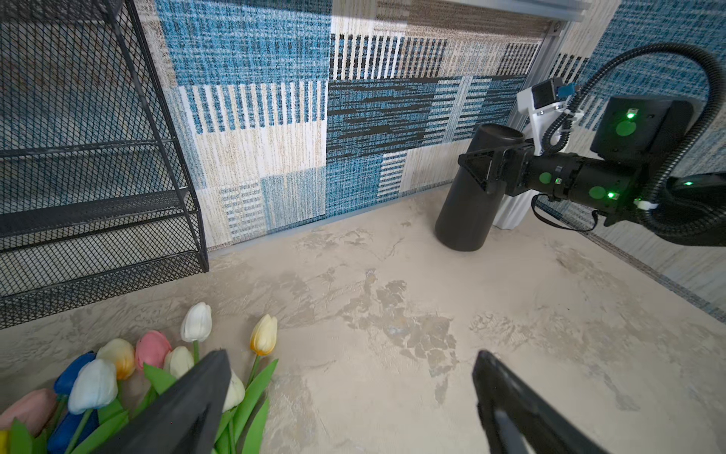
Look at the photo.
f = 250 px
Q1. Which side of the photo, top or bottom, should a crop start from so that the flowers located at [93, 383] disappears before the black vase?
A1. bottom

Q2. If a grayscale depth render shows close things white and distant things black, which would be whiter, the black vase or the flowers located at [93, 383]?
A2. the flowers

Q3. If a scanner bar swept this photo starting at its right side, which would it pass over later, the black vase or the flowers located at [93, 383]?
A3. the flowers

Q4. Suppose the wrist-camera picture is spun 180 degrees. Of the flowers located at [93, 383] or the black vase, which ends up closer to the image's top?
A4. the flowers

Q5. Does the flowers located at [93, 383] fail to be nearer the lens than the black vase?
A5. no

Q6. If this camera image were flipped horizontally twice, which side of the flowers located at [93, 383] would the black vase be on: right or left?
A6. right

